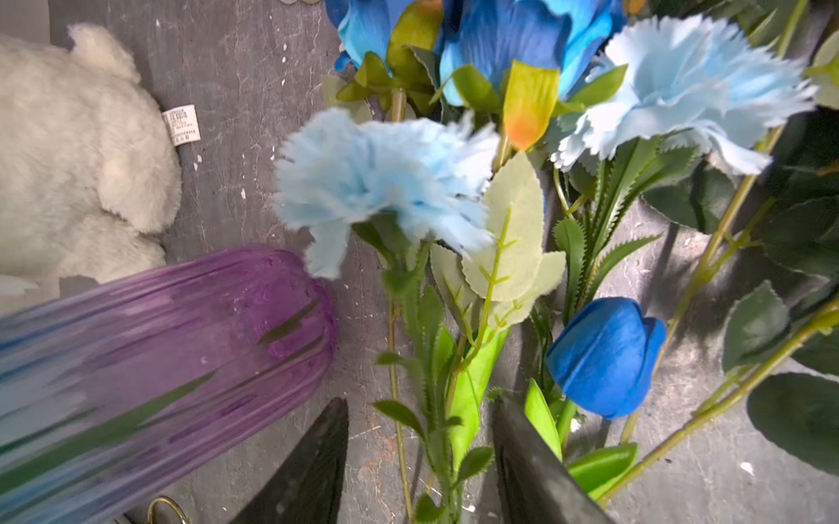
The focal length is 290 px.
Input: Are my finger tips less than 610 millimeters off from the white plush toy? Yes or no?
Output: yes
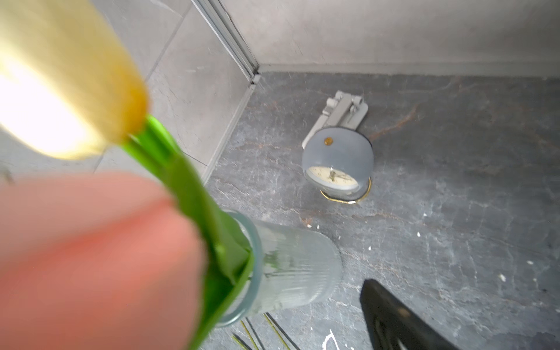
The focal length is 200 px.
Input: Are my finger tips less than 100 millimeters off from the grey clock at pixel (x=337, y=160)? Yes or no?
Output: no
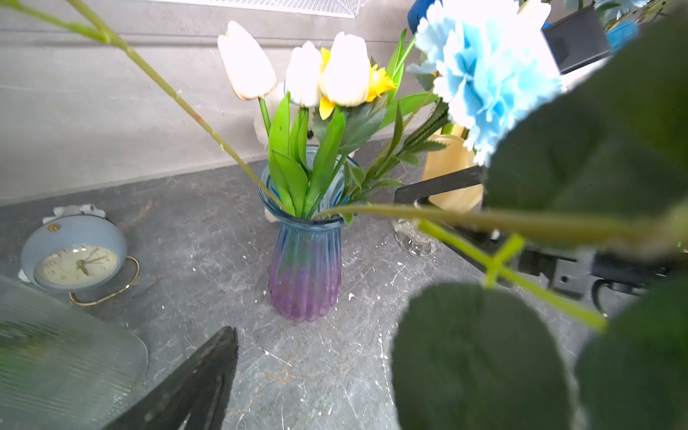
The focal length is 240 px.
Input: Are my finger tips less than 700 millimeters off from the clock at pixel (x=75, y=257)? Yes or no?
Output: yes
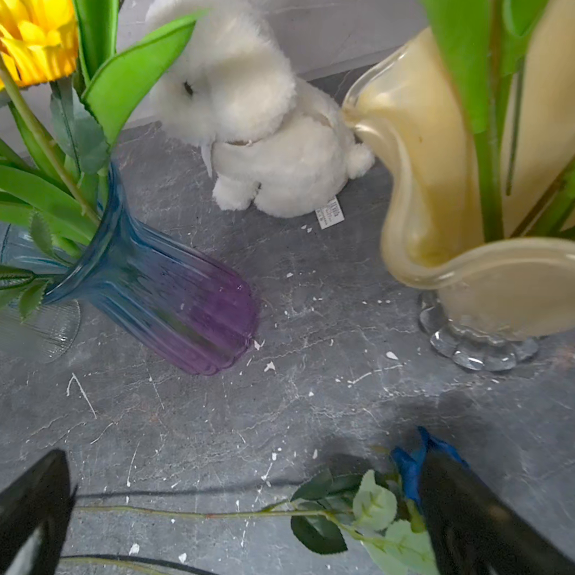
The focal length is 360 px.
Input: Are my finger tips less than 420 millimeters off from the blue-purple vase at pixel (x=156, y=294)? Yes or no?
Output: yes
